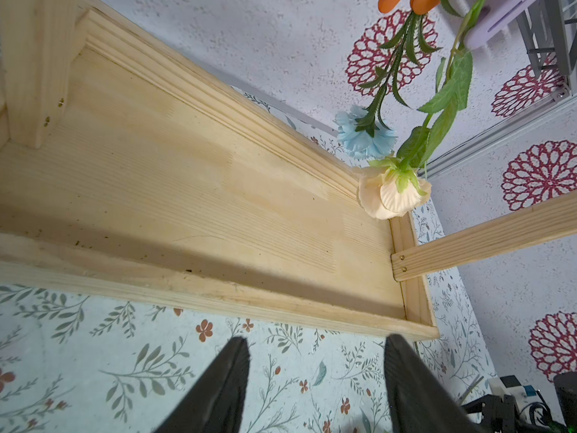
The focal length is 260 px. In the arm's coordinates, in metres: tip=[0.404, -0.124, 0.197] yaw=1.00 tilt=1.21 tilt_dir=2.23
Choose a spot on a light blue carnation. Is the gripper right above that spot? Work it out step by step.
Light blue carnation: at (366, 137)
Where the gripper would land: (166, 374)
Error right in the picture ≈ 0.087 m
Error up in the picture ≈ 0.192 m
Picture right, in the arm's axes = (cos(yaw), sin(yaw)) = (cos(1.00), sin(1.00)) = (0.540, 0.841)
Picture up, in the arm's axes = (-sin(yaw), cos(yaw)) = (-0.841, 0.540)
Move = error right × picture right + error up × picture up = 0.087 × (0.540, 0.841) + 0.192 × (-0.841, 0.540) = (-0.114, 0.177) m
Goal = tip + move = (0.404, -0.124) + (-0.114, 0.177) = (0.290, 0.053) m
Distance to move = √((-0.114)² + 0.177²) = 0.211 m
Lined up (within 0.02 m)? 0.211 ≥ 0.02, so no
